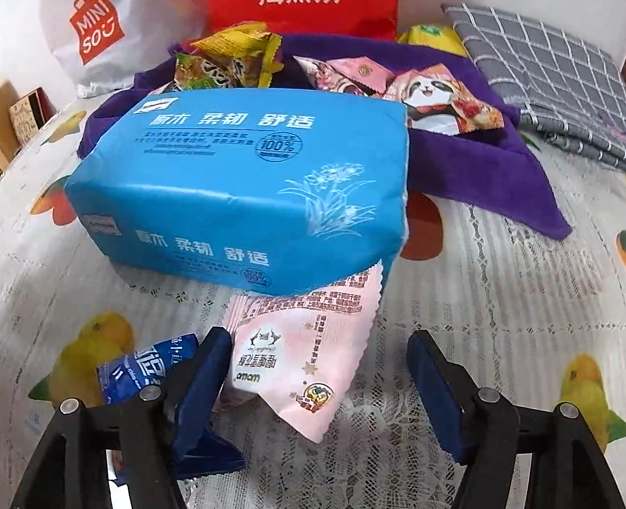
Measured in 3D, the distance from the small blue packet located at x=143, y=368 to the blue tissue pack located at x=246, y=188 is 8.2 cm.
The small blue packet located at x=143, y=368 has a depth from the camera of 10.0 cm.
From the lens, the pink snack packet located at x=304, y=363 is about 8.6 cm away.
